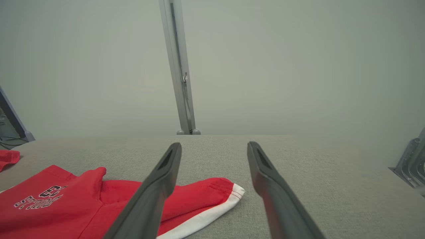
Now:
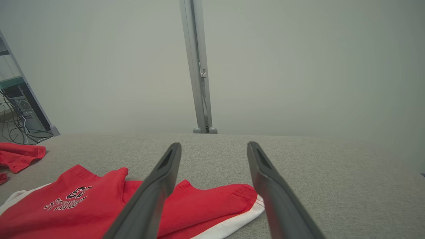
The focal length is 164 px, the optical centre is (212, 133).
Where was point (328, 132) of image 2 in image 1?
[305, 132]
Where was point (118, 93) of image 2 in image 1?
[98, 97]
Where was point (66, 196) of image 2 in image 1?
[39, 195]
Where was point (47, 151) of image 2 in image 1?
[21, 156]
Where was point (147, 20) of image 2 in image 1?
[128, 24]
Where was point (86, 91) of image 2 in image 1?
[64, 95]
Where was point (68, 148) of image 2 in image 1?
[44, 152]
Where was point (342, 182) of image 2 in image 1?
[312, 173]
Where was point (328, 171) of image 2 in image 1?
[300, 165]
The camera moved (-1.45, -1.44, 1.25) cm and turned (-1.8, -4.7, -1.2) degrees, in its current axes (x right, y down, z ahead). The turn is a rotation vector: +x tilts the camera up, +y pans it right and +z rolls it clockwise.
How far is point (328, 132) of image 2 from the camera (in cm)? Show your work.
Same point in image 1: (305, 132)
Lens distortion: small
With the camera's turn undone = (305, 132) rotated by (1.8, 4.7, 1.2) degrees = (324, 129)
Disparity in x = 324 - 328 = -4 px, too small to triangulate
Depth by eye: about 66.2 cm
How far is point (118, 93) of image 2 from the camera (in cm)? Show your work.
Same point in image 1: (98, 97)
Lens distortion: small
With the camera's turn undone = (98, 97) rotated by (1.8, 4.7, 1.2) degrees = (117, 91)
Disparity in y = 91 - 93 = -2 px, too small to triangulate
Depth by eye: about 78.6 cm
